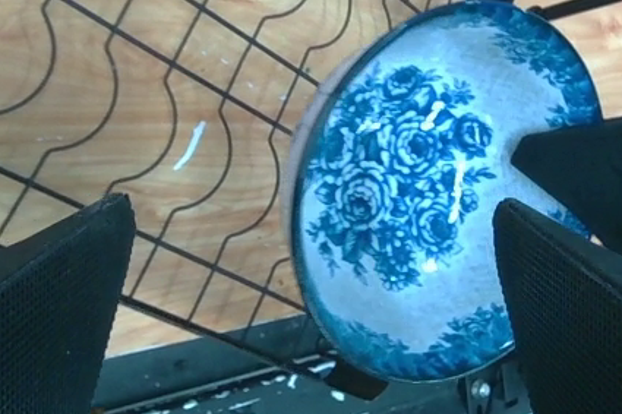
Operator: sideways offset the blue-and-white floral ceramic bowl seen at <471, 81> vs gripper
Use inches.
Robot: right 2.1 inches
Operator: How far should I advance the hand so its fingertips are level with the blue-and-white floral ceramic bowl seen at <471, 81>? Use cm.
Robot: 7.4 centimeters
